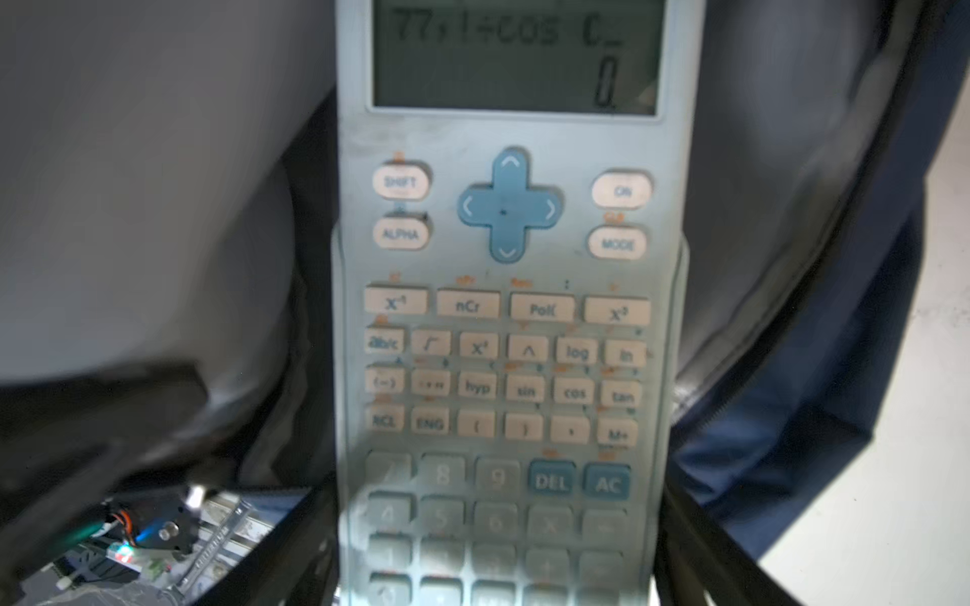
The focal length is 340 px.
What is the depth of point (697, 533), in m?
0.067
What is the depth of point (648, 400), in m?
0.076
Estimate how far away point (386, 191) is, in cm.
7.3
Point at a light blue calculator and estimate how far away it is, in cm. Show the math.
Location: (517, 110)
Opposite edges: (334, 300), (681, 305)
Span in pixels = √((681 − 334)² + (305 − 300)²) = 347 px
True span ≈ 7.7 cm
Depth = focal length × true span ÷ span in pixels = 340 × 7.7 ÷ 347 = 7.5 cm
